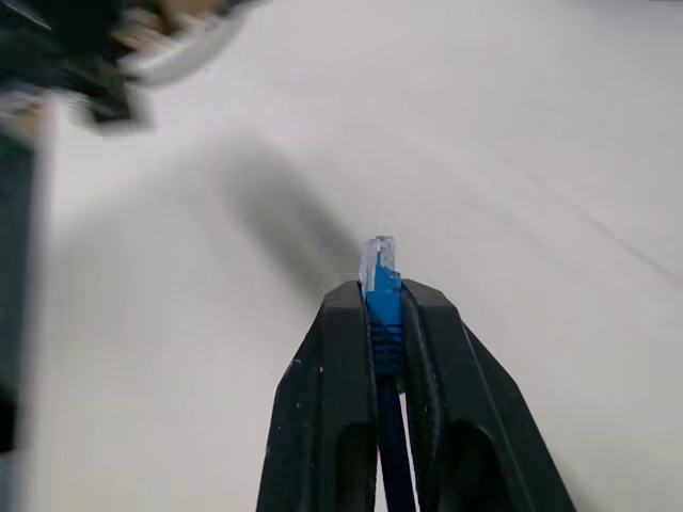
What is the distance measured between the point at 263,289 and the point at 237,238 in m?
0.058

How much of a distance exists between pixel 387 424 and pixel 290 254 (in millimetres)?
233

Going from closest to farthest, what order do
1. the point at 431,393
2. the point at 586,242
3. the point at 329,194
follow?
the point at 431,393 < the point at 586,242 < the point at 329,194

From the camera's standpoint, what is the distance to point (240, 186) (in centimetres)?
36.4

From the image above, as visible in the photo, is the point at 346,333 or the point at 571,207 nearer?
the point at 346,333

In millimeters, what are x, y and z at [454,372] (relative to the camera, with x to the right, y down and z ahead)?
(18, 18, 64)

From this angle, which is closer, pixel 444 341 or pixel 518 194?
pixel 444 341

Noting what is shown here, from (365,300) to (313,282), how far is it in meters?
0.197

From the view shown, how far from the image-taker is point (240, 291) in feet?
0.954

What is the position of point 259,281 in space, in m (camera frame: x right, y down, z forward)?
(-0.053, 0.018, 0.293)

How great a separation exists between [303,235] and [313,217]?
0.059ft

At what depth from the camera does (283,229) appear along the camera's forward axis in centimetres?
31.9

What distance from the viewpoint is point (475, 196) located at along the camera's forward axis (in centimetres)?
29.7

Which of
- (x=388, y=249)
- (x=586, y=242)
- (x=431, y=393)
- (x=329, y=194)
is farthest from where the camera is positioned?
(x=329, y=194)

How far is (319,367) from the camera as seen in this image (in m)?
0.066

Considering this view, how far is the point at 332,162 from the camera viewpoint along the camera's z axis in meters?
0.356

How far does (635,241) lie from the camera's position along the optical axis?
251 mm

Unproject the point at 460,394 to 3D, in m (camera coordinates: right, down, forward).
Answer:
(0.018, 0.020, 0.061)

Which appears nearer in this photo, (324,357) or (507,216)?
(324,357)

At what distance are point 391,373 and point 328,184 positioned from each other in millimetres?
273

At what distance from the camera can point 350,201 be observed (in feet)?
1.058

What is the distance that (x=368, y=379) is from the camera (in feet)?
0.206

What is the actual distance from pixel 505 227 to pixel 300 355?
240 millimetres
